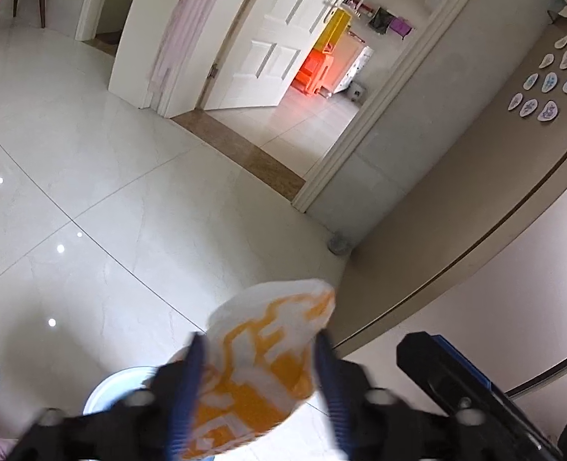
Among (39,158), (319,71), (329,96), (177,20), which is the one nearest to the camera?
(39,158)

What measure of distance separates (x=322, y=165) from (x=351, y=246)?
429 mm

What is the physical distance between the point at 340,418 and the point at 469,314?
0.617 m

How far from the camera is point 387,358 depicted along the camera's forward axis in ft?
2.371

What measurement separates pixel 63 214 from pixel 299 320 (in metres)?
1.034

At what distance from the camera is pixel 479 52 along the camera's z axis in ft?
2.677

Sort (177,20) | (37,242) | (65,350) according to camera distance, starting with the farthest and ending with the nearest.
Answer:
(177,20) → (37,242) → (65,350)

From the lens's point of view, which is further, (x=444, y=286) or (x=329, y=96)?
(x=329, y=96)

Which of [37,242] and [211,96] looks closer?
[37,242]

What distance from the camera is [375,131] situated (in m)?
1.184

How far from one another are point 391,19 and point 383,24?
142 millimetres

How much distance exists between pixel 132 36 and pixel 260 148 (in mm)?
972

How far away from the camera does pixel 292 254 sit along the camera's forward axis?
1284mm

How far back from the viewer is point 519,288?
1.487ft

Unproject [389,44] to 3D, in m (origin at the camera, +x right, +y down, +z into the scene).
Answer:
(1.461, -2.536, 3.444)

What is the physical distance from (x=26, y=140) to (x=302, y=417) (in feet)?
4.944

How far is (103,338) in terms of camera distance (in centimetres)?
67.8

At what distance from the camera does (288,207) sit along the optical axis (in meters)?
1.481

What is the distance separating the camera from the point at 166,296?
34.07 inches

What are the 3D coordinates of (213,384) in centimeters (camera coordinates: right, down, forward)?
(-2.7, 6.0, 10.8)

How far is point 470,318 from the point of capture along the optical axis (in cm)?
54.8

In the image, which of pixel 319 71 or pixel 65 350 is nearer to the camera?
pixel 65 350

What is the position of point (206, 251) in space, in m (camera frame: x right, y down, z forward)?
(-0.270, 0.072, 1.059)
